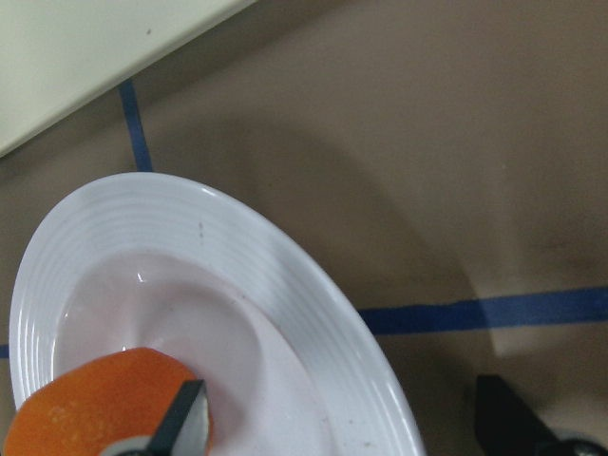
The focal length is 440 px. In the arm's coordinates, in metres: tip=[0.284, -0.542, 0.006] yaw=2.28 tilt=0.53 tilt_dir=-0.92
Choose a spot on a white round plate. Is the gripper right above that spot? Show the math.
White round plate: at (153, 260)
Going straight down, the gripper lands at: (338, 387)
Gap right in the picture ~ -0.075 m
Gap up in the picture ~ 0.045 m
Picture right, in the arm's axes = (cos(yaw), sin(yaw)) = (cos(2.28), sin(2.28)) = (-0.651, 0.759)
Picture up, in the arm's axes = (-sin(yaw), cos(yaw)) = (-0.759, -0.651)
Move = gap right * picture right + gap up * picture up = -0.075 * (-0.651, 0.759) + 0.045 * (-0.759, -0.651) = (0.015, -0.086) m
Goal = tip + move = (0.284, -0.542) + (0.015, -0.086) = (0.299, -0.628) m
Length of the move = sqrt(0.015**2 + (-0.086)**2) = 0.087 m
Lined up (within 0.02 m)? 0.087 >= 0.02, so no
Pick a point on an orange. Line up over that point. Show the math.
Orange: at (117, 398)
Going straight down, the gripper lands at: (338, 387)
Gap right in the picture ~ -0.073 m
Gap up in the picture ~ -0.004 m
Picture right, in the arm's axes = (cos(yaw), sin(yaw)) = (cos(2.28), sin(2.28)) = (-0.651, 0.759)
Picture up, in the arm's axes = (-sin(yaw), cos(yaw)) = (-0.759, -0.651)
Move = gap right * picture right + gap up * picture up = -0.073 * (-0.651, 0.759) + (-0.004) * (-0.759, -0.651) = (0.051, -0.053) m
Goal = tip + move = (0.284, -0.542) + (0.051, -0.053) = (0.335, -0.595) m
Length of the move = sqrt(0.051**2 + (-0.053)**2) = 0.074 m
Lined up to begin with (within 0.02 m)? 0.074 >= 0.02, so no
